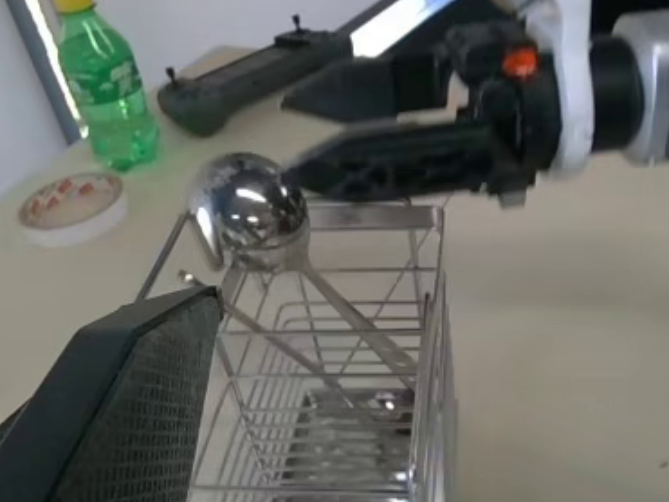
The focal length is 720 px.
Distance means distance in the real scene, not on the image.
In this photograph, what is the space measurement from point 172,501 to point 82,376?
2.1 centimetres

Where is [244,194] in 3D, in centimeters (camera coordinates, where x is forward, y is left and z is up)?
(25.5, 3.1, 2.0)

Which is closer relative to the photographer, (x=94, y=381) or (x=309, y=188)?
(x=94, y=381)

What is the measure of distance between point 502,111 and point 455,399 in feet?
0.606

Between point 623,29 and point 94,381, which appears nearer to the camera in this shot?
point 94,381

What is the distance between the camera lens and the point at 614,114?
10.14 inches

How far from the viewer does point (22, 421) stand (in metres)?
0.067

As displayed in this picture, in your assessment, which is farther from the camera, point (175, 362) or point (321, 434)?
point (321, 434)

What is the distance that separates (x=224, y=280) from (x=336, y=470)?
12.6 cm

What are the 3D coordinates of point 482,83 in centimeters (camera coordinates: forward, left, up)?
(25.7, -5.4, 6.1)

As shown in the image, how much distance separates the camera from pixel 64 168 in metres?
0.711

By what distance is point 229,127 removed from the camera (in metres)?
0.739

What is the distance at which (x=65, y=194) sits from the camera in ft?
2.164

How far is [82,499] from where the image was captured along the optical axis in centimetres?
6.4

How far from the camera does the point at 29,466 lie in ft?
0.205

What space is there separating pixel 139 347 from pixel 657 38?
241mm

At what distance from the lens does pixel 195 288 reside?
101mm

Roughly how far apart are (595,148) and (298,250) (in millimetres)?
120

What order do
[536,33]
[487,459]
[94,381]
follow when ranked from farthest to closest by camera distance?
[487,459] → [536,33] → [94,381]

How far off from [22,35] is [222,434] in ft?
2.508

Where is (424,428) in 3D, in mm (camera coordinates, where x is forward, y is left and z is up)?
(199, -25, -50)

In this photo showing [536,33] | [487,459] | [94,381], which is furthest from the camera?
[487,459]

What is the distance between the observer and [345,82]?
1.027 ft
